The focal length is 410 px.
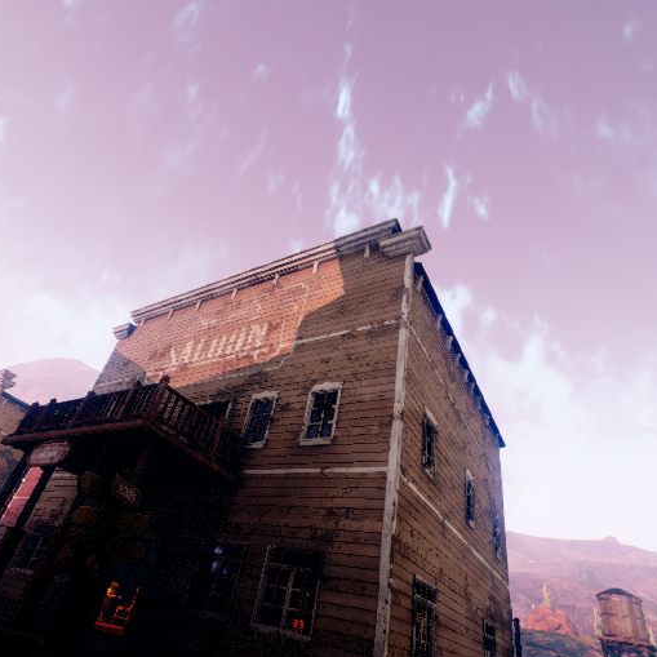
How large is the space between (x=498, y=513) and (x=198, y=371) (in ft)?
43.5

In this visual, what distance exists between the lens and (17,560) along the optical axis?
40.2ft

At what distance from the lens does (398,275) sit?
471 inches

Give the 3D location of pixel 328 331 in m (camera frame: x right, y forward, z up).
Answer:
(-0.03, 11.94, -0.12)

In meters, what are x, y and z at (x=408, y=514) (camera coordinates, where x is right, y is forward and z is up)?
(1.66, 8.44, -3.90)

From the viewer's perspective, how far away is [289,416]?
34.6 ft

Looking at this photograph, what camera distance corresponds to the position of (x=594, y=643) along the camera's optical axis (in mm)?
40008

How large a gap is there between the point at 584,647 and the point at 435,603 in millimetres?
44990

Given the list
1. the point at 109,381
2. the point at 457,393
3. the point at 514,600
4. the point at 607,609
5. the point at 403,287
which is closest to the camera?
the point at 403,287

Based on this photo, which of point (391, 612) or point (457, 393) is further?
point (457, 393)

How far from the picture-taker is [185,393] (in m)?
13.5

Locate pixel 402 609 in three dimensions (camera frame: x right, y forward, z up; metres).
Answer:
(1.35, 7.31, -5.20)

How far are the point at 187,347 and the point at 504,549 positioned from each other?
14836mm

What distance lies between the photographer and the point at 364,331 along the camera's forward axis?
11.2 m

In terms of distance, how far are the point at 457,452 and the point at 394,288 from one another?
5.51 m

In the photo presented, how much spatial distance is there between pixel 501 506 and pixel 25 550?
714 inches

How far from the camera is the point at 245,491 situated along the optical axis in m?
9.70

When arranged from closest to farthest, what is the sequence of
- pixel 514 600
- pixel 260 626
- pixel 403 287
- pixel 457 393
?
pixel 260 626 < pixel 403 287 < pixel 457 393 < pixel 514 600

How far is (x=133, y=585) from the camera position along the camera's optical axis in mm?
16573

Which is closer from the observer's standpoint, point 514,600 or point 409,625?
point 409,625

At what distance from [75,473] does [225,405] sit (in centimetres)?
509

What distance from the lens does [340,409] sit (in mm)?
9906

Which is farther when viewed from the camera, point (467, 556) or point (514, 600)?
point (514, 600)
